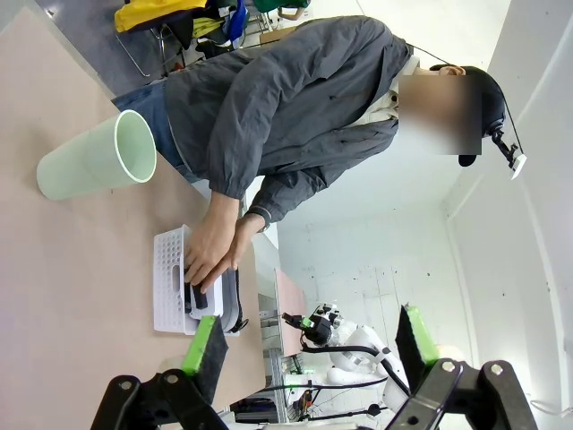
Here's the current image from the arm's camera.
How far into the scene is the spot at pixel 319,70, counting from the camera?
64 centimeters.
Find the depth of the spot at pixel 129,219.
54 centimeters.
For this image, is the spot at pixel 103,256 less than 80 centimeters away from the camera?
Yes.
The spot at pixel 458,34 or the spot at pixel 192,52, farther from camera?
The spot at pixel 192,52.
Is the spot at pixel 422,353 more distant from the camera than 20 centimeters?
No.
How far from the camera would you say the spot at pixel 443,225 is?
381 centimeters.
